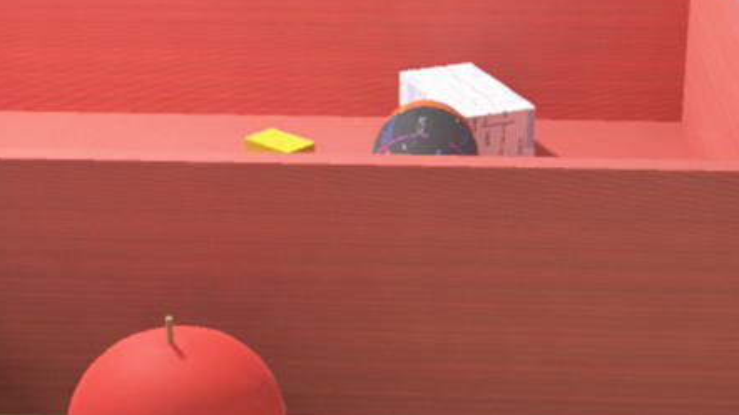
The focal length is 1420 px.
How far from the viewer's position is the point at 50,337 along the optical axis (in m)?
0.608

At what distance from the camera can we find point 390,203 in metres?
0.570

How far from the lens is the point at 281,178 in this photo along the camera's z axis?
57.0cm

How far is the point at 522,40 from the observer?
93.8 cm

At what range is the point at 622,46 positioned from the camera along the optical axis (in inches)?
36.74

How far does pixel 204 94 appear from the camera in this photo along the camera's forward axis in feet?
3.197

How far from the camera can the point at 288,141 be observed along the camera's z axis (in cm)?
83.2

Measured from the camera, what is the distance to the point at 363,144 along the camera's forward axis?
920 mm

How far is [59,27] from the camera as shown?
3.168 feet
